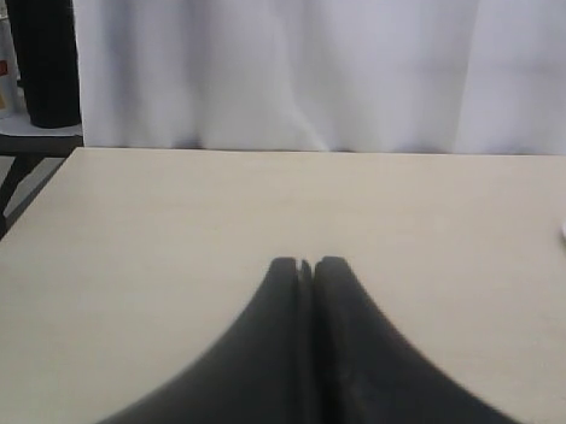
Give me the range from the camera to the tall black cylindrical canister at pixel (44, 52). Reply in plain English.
The tall black cylindrical canister at pixel (44, 52) appears at a camera distance of 790 mm.
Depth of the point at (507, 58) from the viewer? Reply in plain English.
The point at (507, 58) has a depth from the camera of 632 mm.
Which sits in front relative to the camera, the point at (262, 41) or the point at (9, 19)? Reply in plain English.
Checking the point at (262, 41) against the point at (9, 19), the one with less depth is the point at (262, 41).
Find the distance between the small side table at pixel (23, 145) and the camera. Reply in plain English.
From the lens, the small side table at pixel (23, 145) is about 804 mm away.
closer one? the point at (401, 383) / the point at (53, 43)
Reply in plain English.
Weighing the point at (401, 383) against the point at (53, 43) for camera distance, the nearer is the point at (401, 383).
